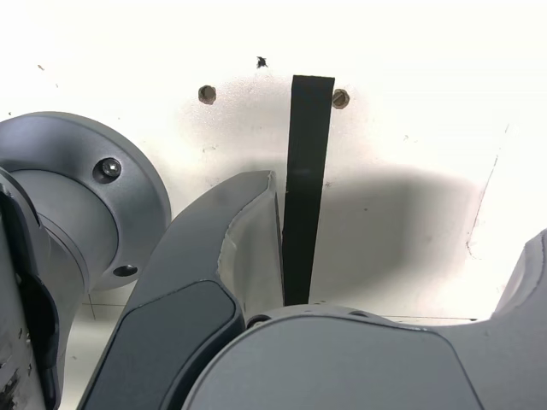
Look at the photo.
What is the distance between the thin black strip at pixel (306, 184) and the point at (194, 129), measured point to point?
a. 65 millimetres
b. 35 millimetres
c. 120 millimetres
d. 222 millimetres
a. 65 millimetres
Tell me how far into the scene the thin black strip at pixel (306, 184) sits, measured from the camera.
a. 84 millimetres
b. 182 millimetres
b. 182 millimetres
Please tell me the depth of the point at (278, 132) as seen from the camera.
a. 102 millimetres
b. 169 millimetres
b. 169 millimetres
